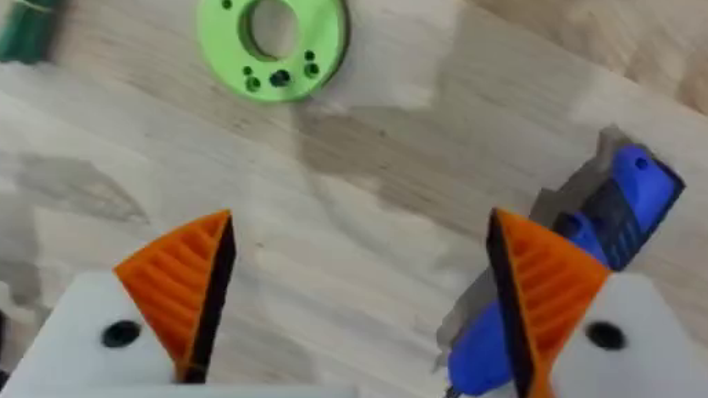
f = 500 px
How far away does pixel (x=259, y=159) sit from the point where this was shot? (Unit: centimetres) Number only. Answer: 35.0
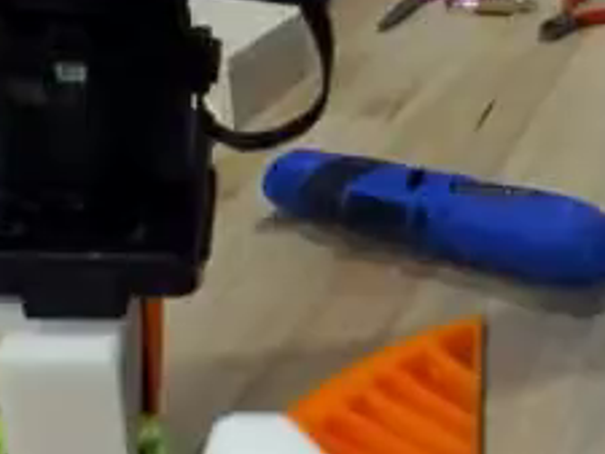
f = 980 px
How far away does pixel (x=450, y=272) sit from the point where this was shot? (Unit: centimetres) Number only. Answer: 51.0
